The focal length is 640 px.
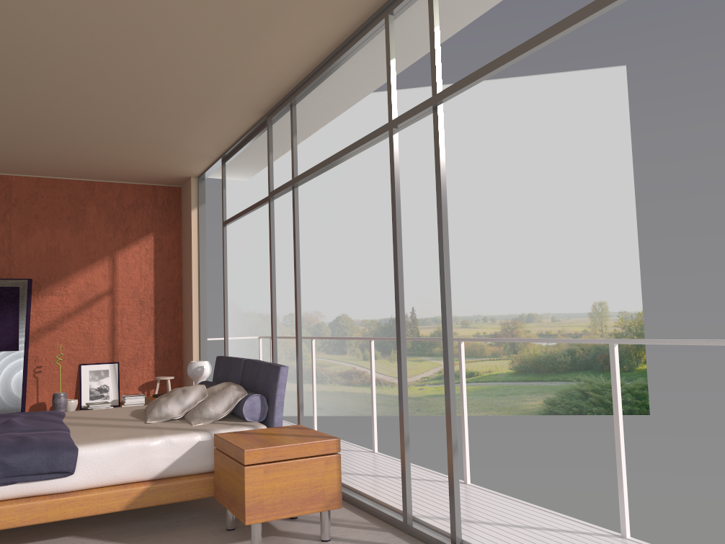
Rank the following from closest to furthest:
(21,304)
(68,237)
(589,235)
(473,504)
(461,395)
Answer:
(473,504), (461,395), (21,304), (68,237), (589,235)

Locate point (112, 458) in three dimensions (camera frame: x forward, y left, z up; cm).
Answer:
(373, 146, -109)

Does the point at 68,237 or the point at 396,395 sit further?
the point at 396,395

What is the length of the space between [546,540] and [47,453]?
2.73 meters

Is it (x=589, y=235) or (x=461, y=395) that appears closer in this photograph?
(x=461, y=395)

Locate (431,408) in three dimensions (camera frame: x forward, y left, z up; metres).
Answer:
(24.07, -2.59, -5.16)

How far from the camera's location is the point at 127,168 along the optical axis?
768 cm

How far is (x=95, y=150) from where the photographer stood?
6.90m

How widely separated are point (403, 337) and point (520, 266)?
20.8 meters

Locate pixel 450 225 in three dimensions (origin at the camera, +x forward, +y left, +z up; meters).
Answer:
(24.43, -3.35, 1.79)

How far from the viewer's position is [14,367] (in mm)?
7218

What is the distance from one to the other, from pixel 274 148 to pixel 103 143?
1.77 meters

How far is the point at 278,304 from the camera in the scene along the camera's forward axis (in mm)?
25638

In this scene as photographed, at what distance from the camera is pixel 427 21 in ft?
13.7

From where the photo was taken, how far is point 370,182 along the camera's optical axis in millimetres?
25206

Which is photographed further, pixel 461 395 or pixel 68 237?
pixel 68 237

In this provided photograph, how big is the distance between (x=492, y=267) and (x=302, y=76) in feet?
64.8

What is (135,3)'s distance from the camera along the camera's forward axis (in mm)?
3823

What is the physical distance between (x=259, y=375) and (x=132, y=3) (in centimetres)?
258

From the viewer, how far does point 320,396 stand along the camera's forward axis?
25.0m

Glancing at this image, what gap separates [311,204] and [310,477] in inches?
887

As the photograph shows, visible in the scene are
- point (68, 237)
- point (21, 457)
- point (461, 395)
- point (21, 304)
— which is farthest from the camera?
point (68, 237)

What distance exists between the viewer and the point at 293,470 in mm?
3480
